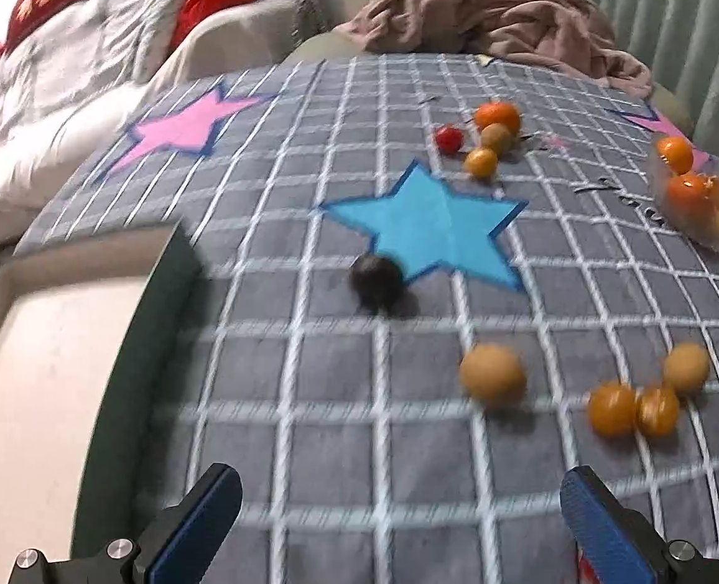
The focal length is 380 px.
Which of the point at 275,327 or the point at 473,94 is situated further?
the point at 473,94

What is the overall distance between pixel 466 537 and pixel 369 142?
0.277 m

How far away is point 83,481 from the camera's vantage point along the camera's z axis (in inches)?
3.93

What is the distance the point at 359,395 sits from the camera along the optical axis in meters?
0.154

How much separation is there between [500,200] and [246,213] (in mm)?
165

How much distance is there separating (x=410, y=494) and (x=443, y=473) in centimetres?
1.5

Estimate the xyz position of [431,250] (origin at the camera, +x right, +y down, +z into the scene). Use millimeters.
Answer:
(39, -23, 206)

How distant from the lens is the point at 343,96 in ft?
1.219

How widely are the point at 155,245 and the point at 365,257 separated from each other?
0.407ft

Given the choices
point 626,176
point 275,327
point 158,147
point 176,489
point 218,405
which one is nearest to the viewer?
point 176,489

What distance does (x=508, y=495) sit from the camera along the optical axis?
0.120 meters

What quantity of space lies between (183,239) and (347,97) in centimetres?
26.1

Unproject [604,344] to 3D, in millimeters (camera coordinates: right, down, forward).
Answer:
(120, 22, 160)

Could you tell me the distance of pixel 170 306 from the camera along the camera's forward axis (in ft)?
0.579

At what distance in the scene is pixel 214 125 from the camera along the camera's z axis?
356mm

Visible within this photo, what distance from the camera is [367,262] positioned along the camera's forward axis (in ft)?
0.573

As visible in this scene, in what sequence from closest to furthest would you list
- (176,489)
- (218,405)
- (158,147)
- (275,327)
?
(176,489) < (218,405) < (275,327) < (158,147)

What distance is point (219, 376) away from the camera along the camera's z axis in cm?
16.4

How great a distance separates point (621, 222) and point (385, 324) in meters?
0.187

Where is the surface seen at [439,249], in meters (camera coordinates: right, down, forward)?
(0.043, -0.024, 0.206)

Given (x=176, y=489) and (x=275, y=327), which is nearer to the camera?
(x=176, y=489)

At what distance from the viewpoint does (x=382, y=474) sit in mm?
131
